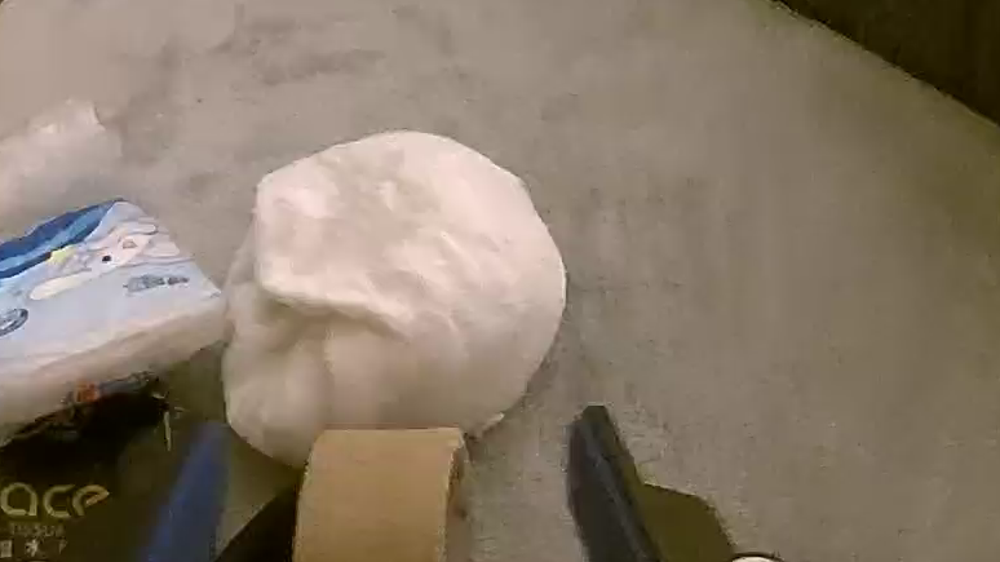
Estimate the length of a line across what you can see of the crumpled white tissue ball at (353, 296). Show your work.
Physical size ≈ 6.9 cm
Edges: (228, 317), (561, 262)
Size in pixels = √((561 − 228)² + (317 − 262)²) = 338 px
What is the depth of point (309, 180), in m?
0.172
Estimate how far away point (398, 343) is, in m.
0.135
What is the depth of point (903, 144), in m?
0.180
